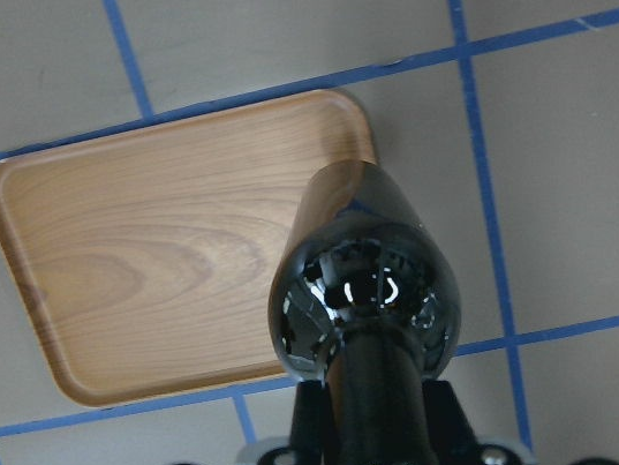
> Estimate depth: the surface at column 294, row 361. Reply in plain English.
Measured from the camera, the surface at column 294, row 361 is 7 inches away.
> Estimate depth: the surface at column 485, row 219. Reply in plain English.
Measured from the camera, the surface at column 485, row 219 is 17 inches away.
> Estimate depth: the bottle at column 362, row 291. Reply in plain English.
Measured from the camera, the bottle at column 362, row 291 is 7 inches away.
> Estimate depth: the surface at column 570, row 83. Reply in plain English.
Measured from the camera, the surface at column 570, row 83 is 15 inches away.
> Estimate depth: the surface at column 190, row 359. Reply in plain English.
Measured from the camera, the surface at column 190, row 359 is 19 inches away.
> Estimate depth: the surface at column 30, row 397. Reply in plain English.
Measured from the camera, the surface at column 30, row 397 is 19 inches away.
